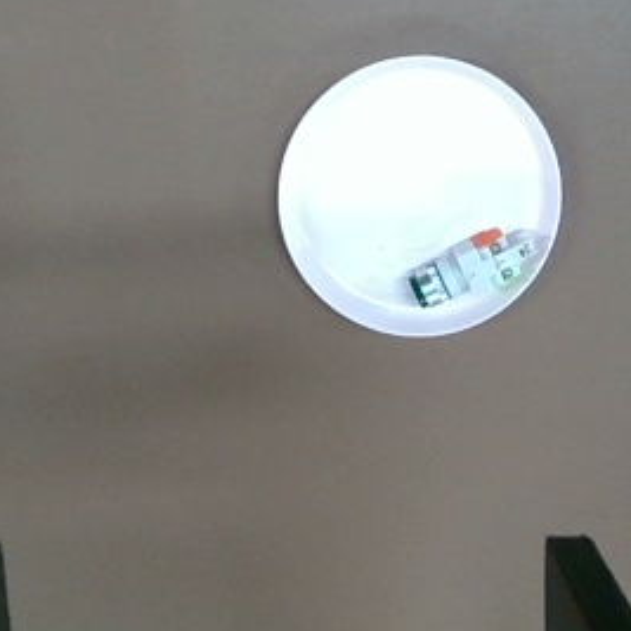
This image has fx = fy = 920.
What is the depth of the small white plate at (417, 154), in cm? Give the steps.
Real size ≈ 18.7 cm
Opposite edges: (280, 197), (561, 197)
Apparent size = 561 - 280 = 281 px
Depth = focal length * real size / apparent size = 920 * 18.7 / 281 = 61.2 cm
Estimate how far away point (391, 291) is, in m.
0.627
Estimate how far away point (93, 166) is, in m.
0.622
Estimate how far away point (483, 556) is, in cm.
66.0
